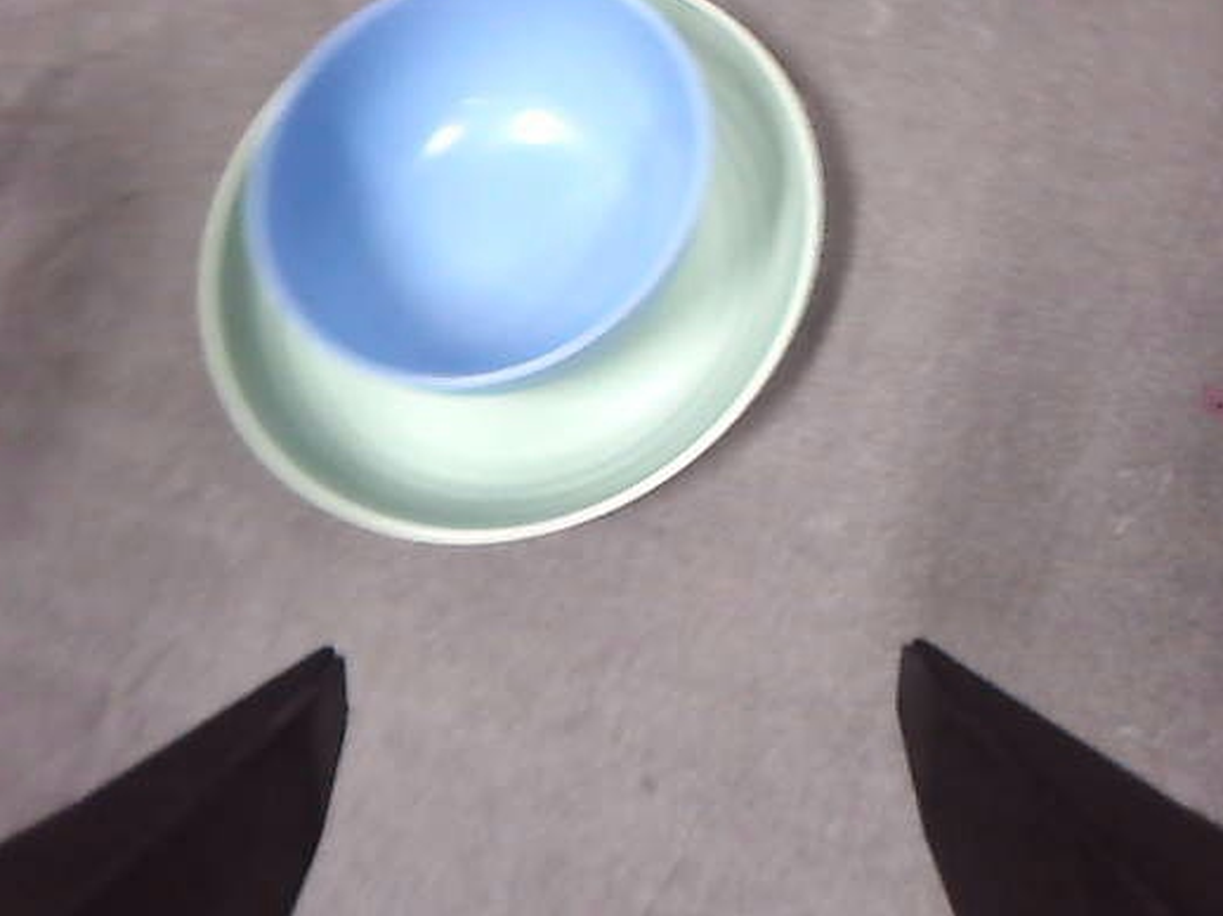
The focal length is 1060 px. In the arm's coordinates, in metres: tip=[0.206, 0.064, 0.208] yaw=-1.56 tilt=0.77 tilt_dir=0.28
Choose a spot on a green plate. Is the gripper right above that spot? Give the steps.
Green plate: at (421, 463)
Where the gripper would land: (790, 768)
Error right in the picture ≈ -0.111 m
Error up in the picture ≈ 0.092 m
Picture right, in the arm's axes = (cos(yaw), sin(yaw)) = (cos(-1.56), sin(-1.56)) = (0.011, -1.000)
Picture up, in the arm's axes = (-sin(yaw), cos(yaw)) = (1.000, 0.011)
Move = error right · picture right + error up · picture up = -0.111 · (0.011, -1.000) + 0.092 · (1.000, 0.011) = (0.091, 0.112) m
New position = tip + move = (0.206, 0.064) + (0.091, 0.112) = (0.297, 0.176) m
Distance to move = √(0.091² + 0.112²) = 0.144 m
Lined up (within 0.02 m)? 0.144 ≥ 0.02, so no
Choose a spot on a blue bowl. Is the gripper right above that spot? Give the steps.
Blue bowl: at (478, 178)
Where the gripper would land: (790, 768)
Error right in the picture ≈ -0.097 m
Error up in the picture ≈ 0.196 m
Picture right, in the arm's axes = (cos(yaw), sin(yaw)) = (cos(-1.56), sin(-1.56)) = (0.011, -1.000)
Picture up, in the arm's axes = (-sin(yaw), cos(yaw)) = (1.000, 0.011)
Move = error right · picture right + error up · picture up = -0.097 · (0.011, -1.000) + 0.196 · (1.000, 0.011) = (0.195, 0.099) m
New position = tip + move = (0.206, 0.064) + (0.195, 0.099) = (0.401, 0.163) m
Distance to move = √(0.195² + 0.099²) = 0.219 m
Lined up (within 0.02 m)? 0.219 ≥ 0.02, so no
